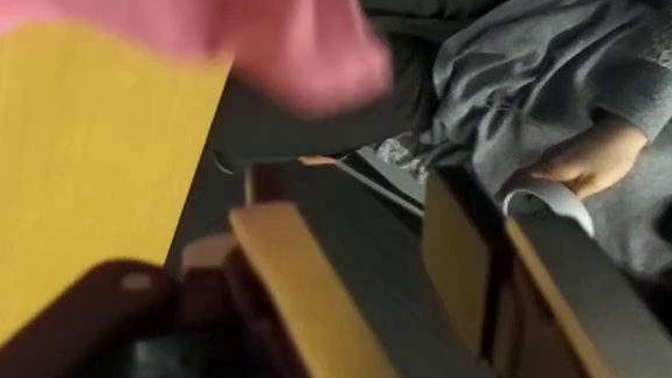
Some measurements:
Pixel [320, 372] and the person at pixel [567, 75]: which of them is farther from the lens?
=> person at pixel [567, 75]
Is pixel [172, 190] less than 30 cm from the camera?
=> no
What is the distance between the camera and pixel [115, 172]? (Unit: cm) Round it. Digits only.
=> 50
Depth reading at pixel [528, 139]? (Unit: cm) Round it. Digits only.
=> 119
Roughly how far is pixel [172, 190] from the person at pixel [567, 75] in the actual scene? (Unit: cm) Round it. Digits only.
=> 69
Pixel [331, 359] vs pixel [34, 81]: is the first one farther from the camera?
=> no
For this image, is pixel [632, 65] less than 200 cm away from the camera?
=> yes
